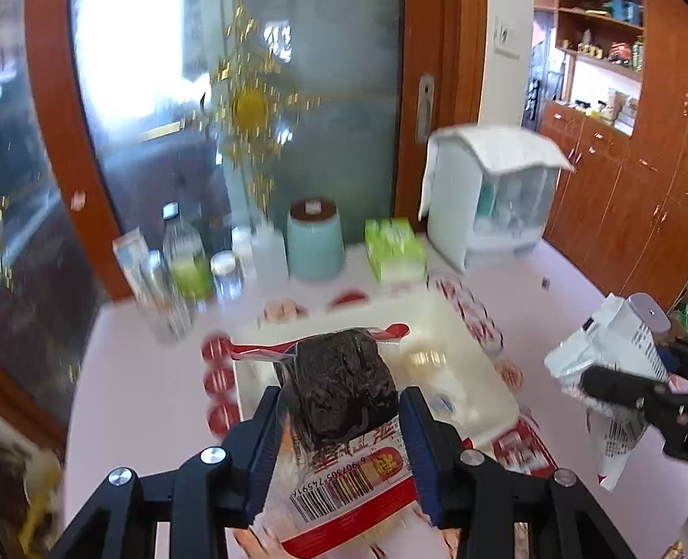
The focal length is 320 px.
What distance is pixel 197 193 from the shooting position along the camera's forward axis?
0.565 metres

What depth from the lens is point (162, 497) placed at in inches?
2.24

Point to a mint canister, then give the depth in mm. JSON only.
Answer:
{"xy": [314, 237], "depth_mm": 581}

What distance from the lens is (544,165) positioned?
53.7cm

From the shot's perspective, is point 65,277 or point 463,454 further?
point 65,277

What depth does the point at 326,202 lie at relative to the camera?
0.607 meters

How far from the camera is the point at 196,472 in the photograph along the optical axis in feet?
0.207

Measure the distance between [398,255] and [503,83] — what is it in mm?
496

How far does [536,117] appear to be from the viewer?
7.268 ft

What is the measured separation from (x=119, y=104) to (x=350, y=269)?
56.6 centimetres

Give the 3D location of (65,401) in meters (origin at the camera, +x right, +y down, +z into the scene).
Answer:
(-0.986, 0.395, 0.757)

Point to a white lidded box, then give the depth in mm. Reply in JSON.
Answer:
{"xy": [492, 195], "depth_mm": 558}

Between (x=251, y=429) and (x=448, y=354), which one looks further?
(x=448, y=354)

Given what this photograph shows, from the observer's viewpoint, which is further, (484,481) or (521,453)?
(521,453)

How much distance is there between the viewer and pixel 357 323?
482 millimetres

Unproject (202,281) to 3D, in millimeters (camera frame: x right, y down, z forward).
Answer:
(-261, -1, 556)

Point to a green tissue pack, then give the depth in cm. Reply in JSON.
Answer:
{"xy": [395, 250], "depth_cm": 60.6}

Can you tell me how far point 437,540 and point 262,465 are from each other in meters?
0.354

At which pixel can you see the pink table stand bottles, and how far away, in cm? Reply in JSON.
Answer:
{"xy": [183, 258], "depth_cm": 51.6}

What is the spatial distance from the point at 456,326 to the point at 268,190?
1.433 ft

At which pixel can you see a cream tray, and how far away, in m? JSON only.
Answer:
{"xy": [466, 347], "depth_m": 0.427}

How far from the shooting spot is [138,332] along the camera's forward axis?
536mm
